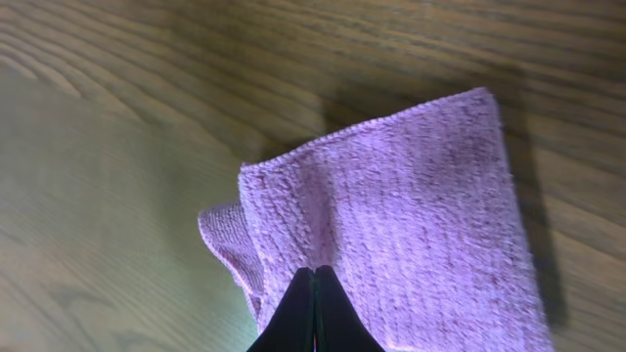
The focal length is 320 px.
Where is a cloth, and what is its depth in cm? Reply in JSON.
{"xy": [411, 215], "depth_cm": 16.0}
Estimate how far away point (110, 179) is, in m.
0.266
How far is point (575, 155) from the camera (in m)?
0.138
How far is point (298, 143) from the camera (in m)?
0.190
